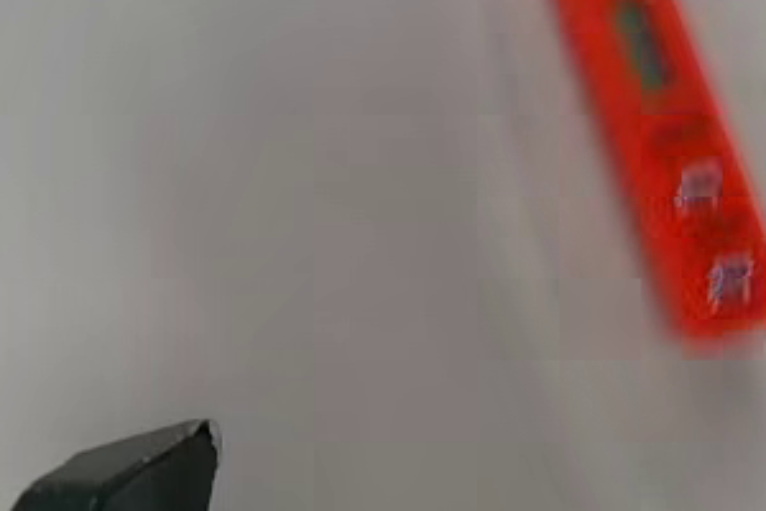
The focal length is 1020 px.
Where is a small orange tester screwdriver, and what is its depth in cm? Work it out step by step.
Position in the image: (718, 274)
Endpoints: (583, 77), (687, 41)
Span in the image = √((687 - 583)² + (77 - 41)²) = 110 px
Real span ≈ 1.6 cm
Depth = focal length × real span / span in the image = 1020 × 1.6 / 110 = 14.8 cm
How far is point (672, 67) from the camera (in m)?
0.150
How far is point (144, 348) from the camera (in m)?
0.142
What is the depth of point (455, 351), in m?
0.148
